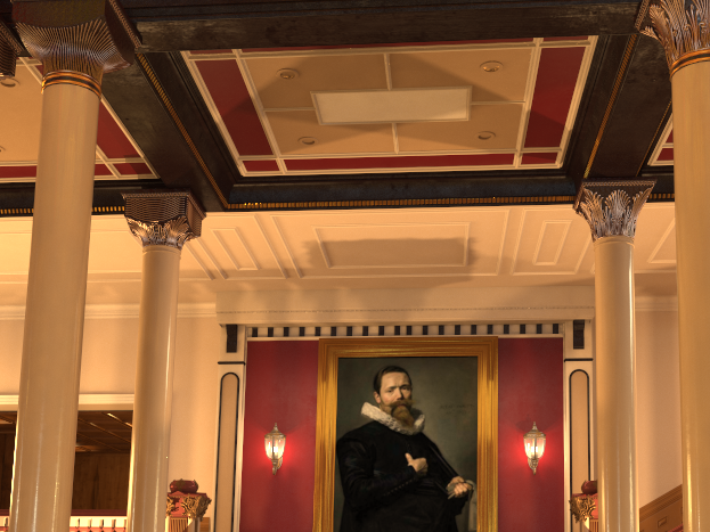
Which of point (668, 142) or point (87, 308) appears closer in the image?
point (668, 142)

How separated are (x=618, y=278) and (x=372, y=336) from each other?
5.60 m

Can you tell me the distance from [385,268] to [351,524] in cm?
354

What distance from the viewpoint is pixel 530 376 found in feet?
45.2

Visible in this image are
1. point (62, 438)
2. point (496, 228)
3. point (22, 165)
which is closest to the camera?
point (62, 438)

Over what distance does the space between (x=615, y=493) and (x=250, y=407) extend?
6.73m

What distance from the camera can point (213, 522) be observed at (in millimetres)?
13431

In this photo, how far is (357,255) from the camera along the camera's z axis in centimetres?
1263

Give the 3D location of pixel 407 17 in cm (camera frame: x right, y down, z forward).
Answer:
(32, -159, 680)

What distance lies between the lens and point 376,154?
9483mm

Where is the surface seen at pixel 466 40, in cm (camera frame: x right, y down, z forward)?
(74, -150, 705)

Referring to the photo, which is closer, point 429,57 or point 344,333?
point 429,57

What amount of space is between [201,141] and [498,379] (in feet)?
21.2

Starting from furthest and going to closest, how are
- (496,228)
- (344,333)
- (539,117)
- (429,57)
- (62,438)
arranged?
(344,333), (496,228), (539,117), (429,57), (62,438)

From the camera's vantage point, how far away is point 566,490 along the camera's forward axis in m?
13.1

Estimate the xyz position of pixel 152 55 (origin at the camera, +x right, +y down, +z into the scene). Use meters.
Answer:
(-1.50, -1.51, 7.60)

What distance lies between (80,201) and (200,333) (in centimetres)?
849

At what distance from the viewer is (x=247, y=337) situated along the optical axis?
1430 centimetres

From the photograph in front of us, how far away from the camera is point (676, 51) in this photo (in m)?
6.25

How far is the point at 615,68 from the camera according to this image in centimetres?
762

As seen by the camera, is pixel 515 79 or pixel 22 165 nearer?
pixel 515 79

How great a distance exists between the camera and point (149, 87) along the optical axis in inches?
304

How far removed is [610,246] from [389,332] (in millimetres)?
5493
